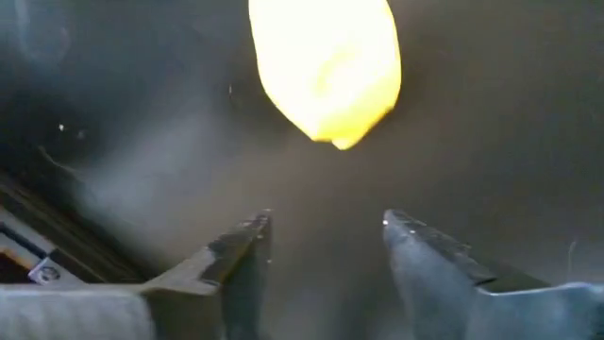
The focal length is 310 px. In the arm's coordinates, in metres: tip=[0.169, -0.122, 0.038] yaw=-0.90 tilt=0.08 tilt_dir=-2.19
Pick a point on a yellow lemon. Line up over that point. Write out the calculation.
Yellow lemon: pixel (326, 66)
Spot straight below the gripper: (322, 169)
Gap right in the image ≈ -0.003 m
Gap up in the image ≈ 0.054 m
Image right, in the arm's axes = (cos(yaw), sin(yaw)) = (cos(-0.90), sin(-0.90)) = (0.622, -0.783)
Image up, in the arm's axes = (-sin(yaw), cos(yaw)) = (0.783, 0.622)
Move = gap right × image right + gap up × image up = -0.003 × (0.622, -0.783) + 0.054 × (0.783, 0.622) = (0.040, 0.036) m
Goal = tip + move = (0.169, -0.122) + (0.040, 0.036) = (0.209, -0.086) m
Length of the move = √(0.040² + 0.036²) = 0.054 m
Lined up to begin with (within 0.02 m)? 0.054 ≥ 0.02, so no
